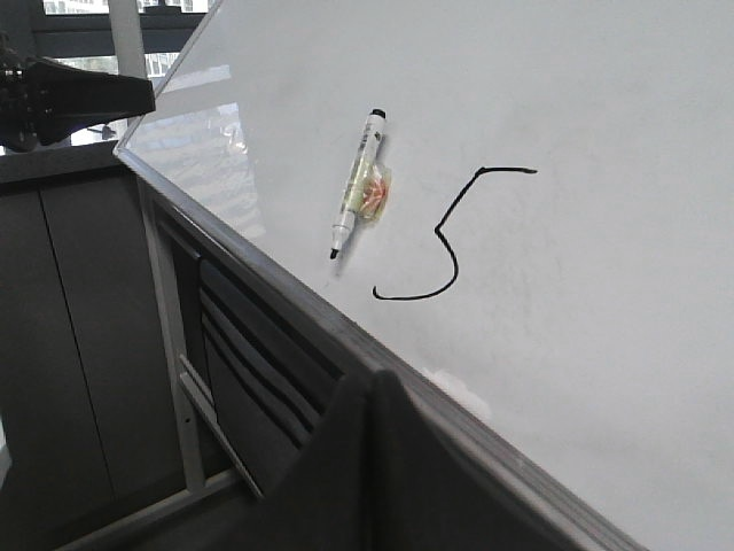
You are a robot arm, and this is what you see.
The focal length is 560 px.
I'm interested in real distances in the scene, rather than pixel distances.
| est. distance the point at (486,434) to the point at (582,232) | 13.0 centimeters |
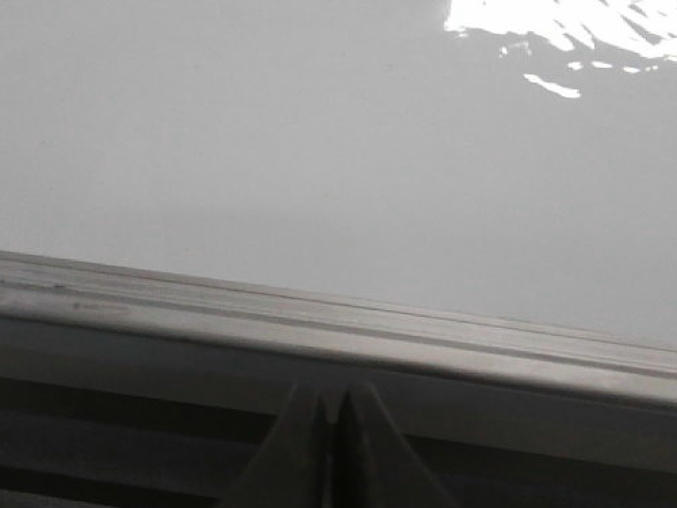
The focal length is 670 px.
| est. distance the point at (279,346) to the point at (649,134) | 13.4 centimeters |
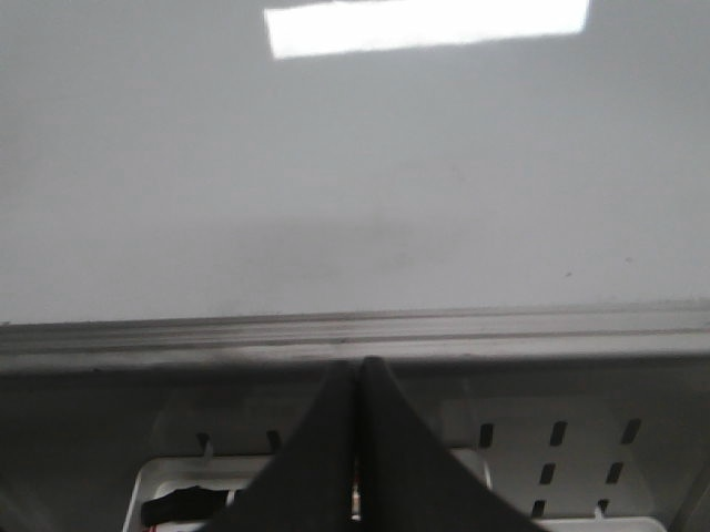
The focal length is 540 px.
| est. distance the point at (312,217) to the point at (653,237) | 13.0 centimeters |
